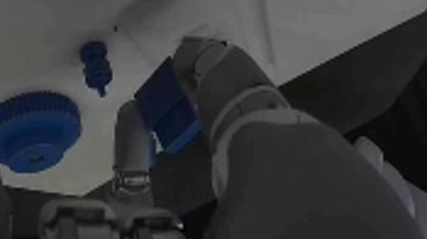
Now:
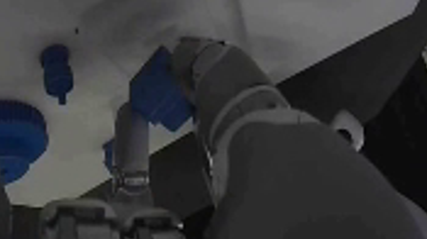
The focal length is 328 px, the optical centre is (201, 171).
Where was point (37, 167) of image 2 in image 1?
[70, 155]
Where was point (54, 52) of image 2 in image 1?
[94, 48]
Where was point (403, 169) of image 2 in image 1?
[415, 163]
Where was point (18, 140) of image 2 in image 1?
[54, 129]
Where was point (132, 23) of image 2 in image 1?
[168, 22]
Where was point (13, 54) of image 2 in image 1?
[55, 50]
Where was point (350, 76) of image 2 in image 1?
[364, 72]
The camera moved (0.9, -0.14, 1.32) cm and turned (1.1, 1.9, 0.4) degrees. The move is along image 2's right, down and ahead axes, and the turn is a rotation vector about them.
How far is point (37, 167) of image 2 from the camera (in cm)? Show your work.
Same point in image 1: (70, 155)
Lens distortion: too large to triangulate
Depth by eye ≈ 23.1 cm
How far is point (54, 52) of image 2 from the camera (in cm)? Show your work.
Same point in image 1: (94, 48)
Lens distortion: too large to triangulate
Depth by eye ≈ 13.8 cm
